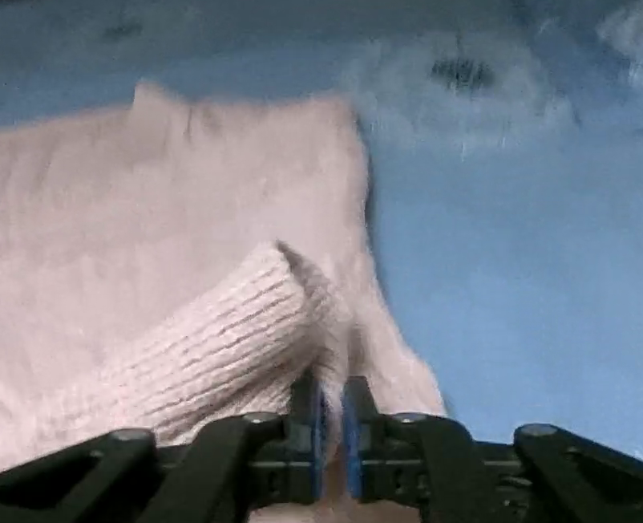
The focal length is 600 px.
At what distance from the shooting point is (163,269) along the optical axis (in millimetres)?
248

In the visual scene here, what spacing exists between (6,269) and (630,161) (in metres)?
0.333

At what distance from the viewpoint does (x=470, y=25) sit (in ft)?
1.639

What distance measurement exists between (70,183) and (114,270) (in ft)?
0.307

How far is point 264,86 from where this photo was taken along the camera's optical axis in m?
0.396

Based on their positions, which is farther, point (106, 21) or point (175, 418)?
point (106, 21)

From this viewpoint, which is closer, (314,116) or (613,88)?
(314,116)

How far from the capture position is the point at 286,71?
0.413 meters

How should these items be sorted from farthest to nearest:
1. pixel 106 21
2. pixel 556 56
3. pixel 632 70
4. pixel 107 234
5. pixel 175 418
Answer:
pixel 106 21 > pixel 556 56 > pixel 632 70 > pixel 107 234 > pixel 175 418

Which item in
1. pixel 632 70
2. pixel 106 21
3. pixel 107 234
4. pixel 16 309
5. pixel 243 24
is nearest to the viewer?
pixel 16 309

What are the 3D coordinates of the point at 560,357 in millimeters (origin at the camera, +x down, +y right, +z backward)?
(36, 90, -210)

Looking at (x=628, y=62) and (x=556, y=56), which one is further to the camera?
(x=556, y=56)

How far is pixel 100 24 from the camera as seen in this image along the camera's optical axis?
597mm

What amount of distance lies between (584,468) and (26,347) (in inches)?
8.14

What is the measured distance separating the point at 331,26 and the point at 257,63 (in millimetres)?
127

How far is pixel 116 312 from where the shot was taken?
230mm

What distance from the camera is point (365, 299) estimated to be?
0.715 ft

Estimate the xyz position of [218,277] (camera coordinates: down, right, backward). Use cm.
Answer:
(0.7, -4.2, -24.2)

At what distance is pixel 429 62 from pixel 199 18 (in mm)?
281

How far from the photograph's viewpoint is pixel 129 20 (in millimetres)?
602

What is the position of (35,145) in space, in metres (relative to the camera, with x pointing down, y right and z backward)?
(-0.075, -0.188, -0.356)

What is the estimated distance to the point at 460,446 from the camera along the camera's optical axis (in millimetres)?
87

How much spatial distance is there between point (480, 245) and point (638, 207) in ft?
0.308
